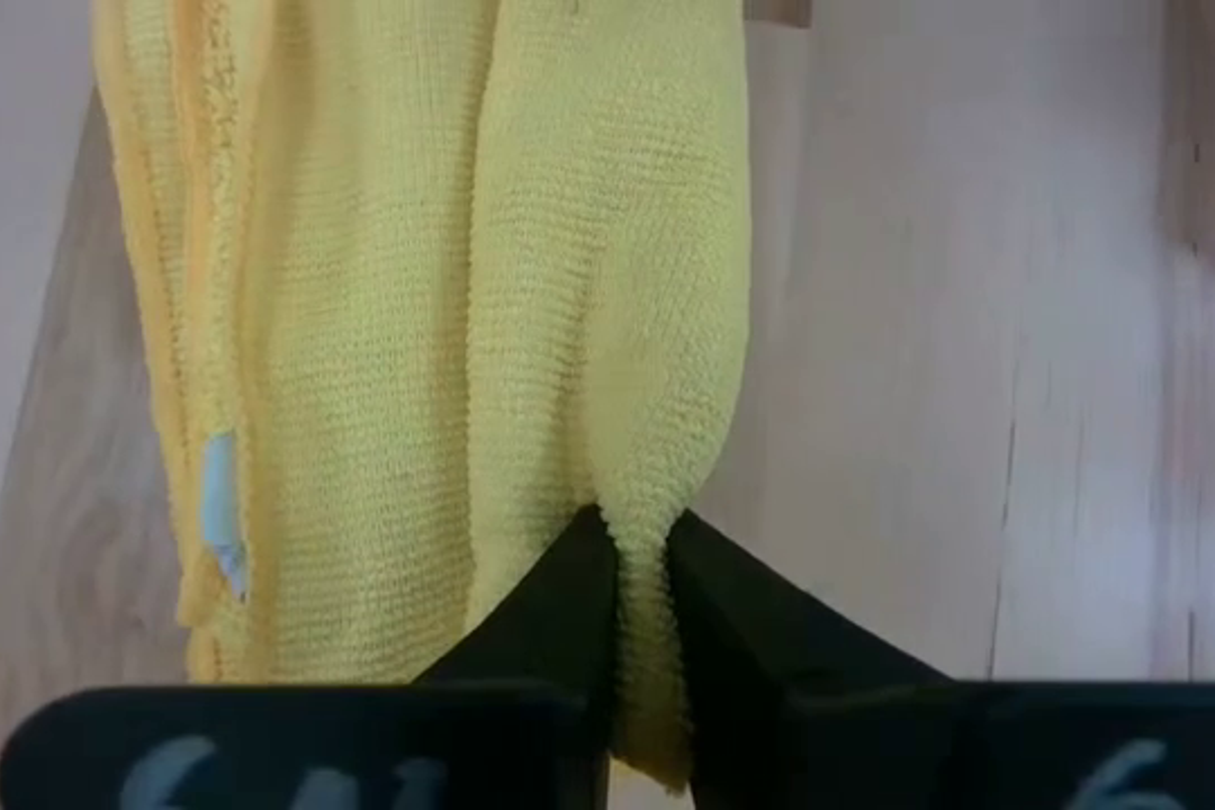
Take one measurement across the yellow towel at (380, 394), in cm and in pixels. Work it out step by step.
Real size ≈ 9.9 cm
Endpoints: (151, 394), (736, 394)
Size in the image = 736 - 151 = 585 px
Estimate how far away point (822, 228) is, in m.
0.144
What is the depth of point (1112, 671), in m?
0.138
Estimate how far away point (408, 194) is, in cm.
12.8
